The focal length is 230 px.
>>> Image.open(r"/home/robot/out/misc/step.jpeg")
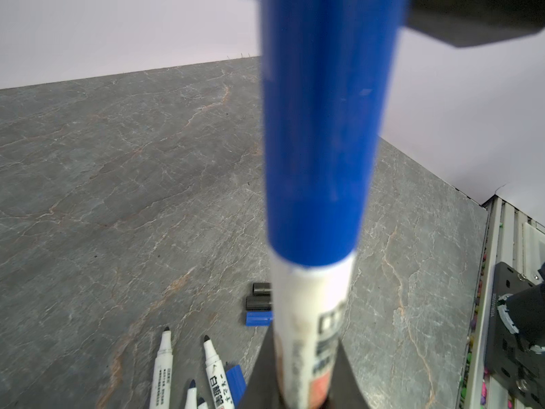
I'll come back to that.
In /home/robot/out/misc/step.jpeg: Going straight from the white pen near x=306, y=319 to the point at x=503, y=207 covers 68 cm.
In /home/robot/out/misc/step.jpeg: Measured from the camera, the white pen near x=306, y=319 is 4 cm away.
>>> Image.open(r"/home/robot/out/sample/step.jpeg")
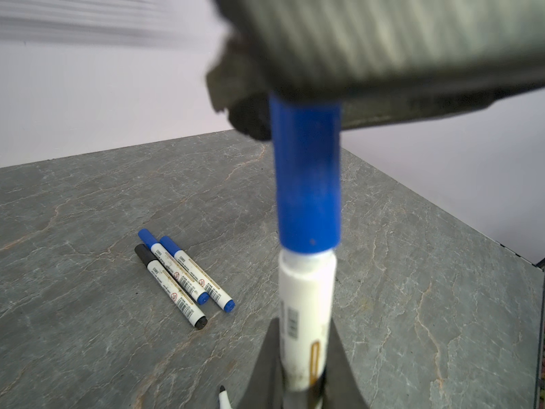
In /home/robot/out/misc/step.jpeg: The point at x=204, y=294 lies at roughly 26 cm from the camera.
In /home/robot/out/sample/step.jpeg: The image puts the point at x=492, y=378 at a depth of 25 cm.
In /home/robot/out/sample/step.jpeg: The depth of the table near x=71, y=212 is 37 cm.
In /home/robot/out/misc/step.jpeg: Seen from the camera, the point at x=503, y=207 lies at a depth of 47 cm.
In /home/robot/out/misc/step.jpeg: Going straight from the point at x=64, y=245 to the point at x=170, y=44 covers 44 cm.
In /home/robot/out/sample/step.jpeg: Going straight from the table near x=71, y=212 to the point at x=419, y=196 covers 66 cm.
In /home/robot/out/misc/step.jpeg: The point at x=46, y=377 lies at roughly 20 cm from the camera.
